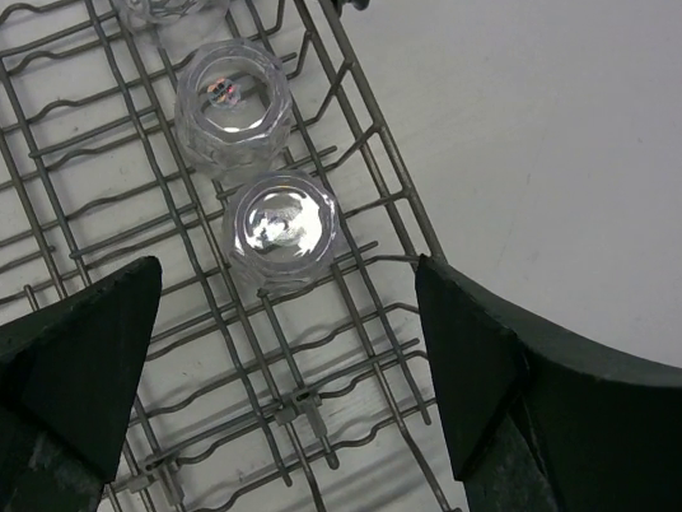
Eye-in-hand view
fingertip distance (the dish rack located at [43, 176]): 185 millimeters
